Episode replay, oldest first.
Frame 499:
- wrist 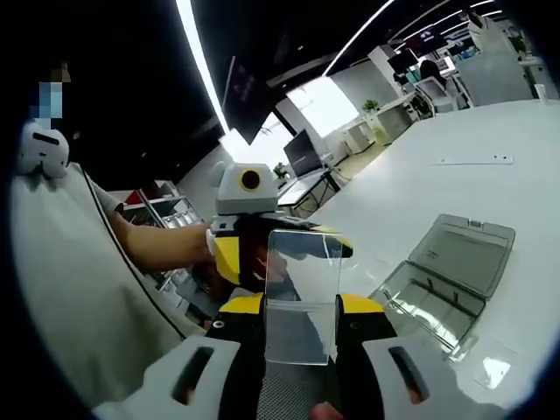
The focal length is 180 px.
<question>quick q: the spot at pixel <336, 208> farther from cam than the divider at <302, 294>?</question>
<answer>Yes</answer>
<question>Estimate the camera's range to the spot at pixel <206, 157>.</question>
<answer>13.1 ft or so.</answer>
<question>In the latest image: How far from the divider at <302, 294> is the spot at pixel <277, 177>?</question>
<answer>approx 9.6 ft</answer>
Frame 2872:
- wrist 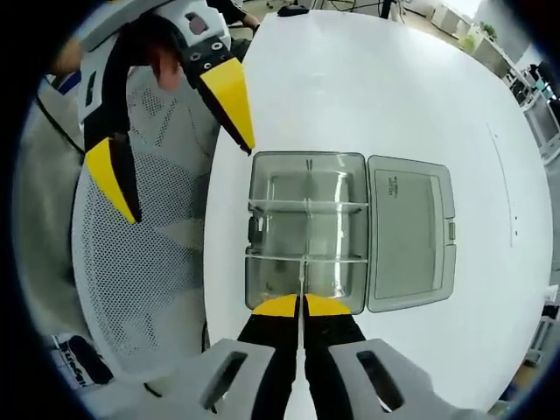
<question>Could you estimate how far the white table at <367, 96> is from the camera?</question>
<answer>Its depth is about 0.8 ft.</answer>
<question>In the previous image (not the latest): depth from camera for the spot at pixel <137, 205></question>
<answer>Depth: 5.4 ft.</answer>
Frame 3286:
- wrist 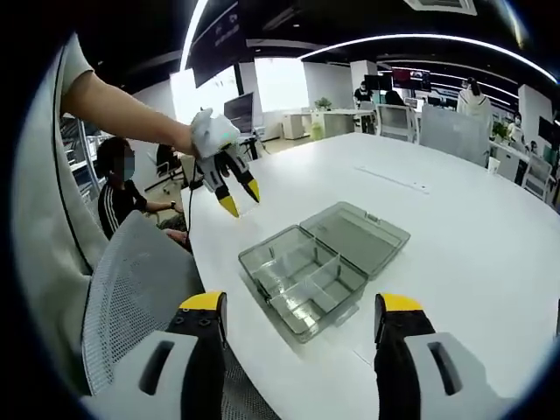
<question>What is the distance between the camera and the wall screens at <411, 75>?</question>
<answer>The wall screens at <411, 75> sits about 5.8 ft away.</answer>
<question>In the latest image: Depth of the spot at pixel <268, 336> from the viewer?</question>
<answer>Estimated at 0.7 ft.</answer>
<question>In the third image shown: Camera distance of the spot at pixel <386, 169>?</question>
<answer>Roughly 2.0 ft.</answer>
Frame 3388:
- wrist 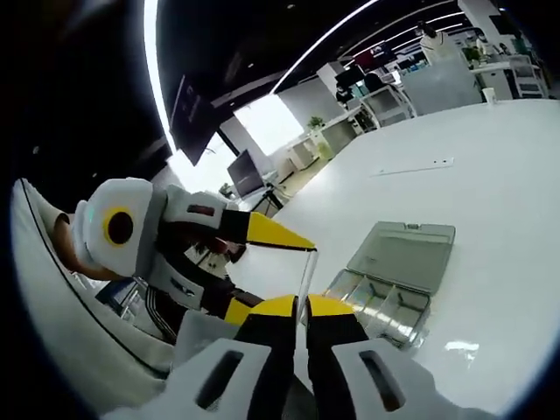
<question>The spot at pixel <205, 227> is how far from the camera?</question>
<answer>Maybe 0.4 ft.</answer>
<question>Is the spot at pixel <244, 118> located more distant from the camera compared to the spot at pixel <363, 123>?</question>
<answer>Yes</answer>
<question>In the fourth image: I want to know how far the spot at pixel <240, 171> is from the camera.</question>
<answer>3.4 ft.</answer>
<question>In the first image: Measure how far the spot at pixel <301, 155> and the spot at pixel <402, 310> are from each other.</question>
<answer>Straight line: 3.1 ft.</answer>
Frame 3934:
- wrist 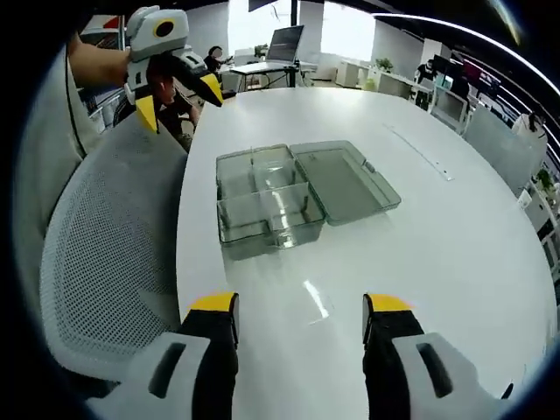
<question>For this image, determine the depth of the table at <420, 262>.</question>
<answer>It's 0.7 ft away.</answer>
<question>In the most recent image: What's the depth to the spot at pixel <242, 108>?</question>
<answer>Maybe 1.8 ft.</answer>
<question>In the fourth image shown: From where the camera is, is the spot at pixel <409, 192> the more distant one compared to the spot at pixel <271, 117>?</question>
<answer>No</answer>
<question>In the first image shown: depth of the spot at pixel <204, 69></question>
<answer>That's 4.7 ft.</answer>
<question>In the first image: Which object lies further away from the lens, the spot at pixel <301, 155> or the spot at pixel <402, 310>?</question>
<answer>Farther: the spot at pixel <301, 155></answer>
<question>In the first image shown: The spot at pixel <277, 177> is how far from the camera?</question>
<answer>About 9.6 ft.</answer>
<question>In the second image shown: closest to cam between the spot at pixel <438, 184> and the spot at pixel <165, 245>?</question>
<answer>The spot at pixel <438, 184> sits closer.</answer>
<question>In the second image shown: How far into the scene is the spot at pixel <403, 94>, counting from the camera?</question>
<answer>Roughly 0.8 ft from the viewpoint.</answer>
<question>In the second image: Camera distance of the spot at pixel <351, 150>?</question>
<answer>Its depth is about 0.7 ft.</answer>
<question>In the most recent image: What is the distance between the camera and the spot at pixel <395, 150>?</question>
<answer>Maybe 1.3 ft.</answer>
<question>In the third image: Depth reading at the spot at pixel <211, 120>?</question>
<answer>It's about 0.8 ft away.</answer>
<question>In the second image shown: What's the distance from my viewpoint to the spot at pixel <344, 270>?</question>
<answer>0.7 ft or so.</answer>
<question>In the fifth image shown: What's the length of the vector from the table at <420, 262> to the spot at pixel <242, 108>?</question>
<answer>Around 2.1 ft, point to point.</answer>
